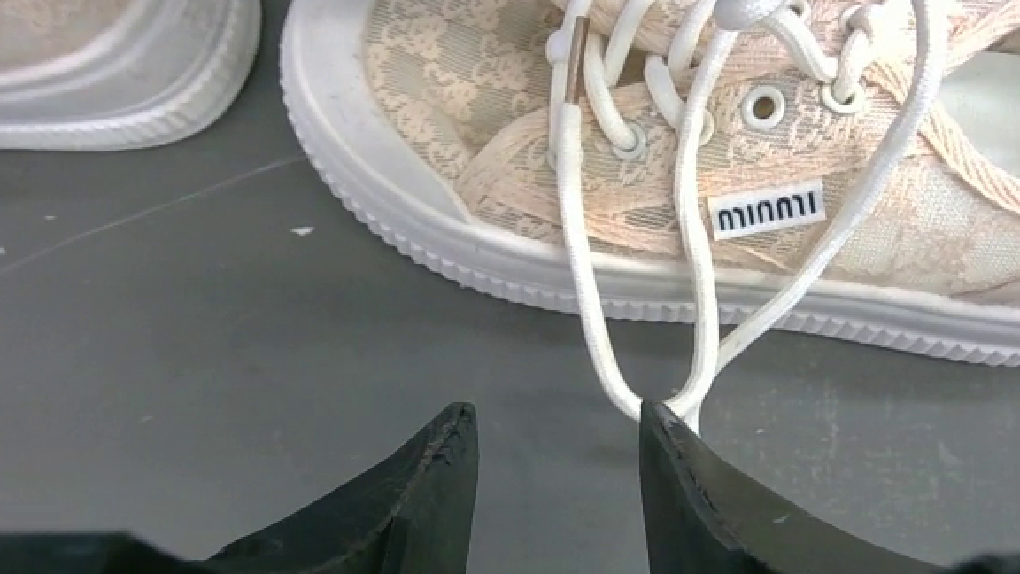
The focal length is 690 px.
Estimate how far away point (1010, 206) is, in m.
0.135
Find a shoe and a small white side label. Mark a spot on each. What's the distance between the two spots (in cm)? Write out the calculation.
Shoe: at (780, 167), depth: about 14.8 cm
Small white side label: at (741, 215), depth: about 15.4 cm
Gap across the image: about 1.1 cm
Depth gap = 15.4 - 14.8 = 0.6 cm
Total distance = sqrt(gap across the image^2 + depth gap^2) = sqrt(1.1^2 + 0.6^2) = 1.3 cm
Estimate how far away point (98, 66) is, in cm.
19.1
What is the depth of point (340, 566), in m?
0.066
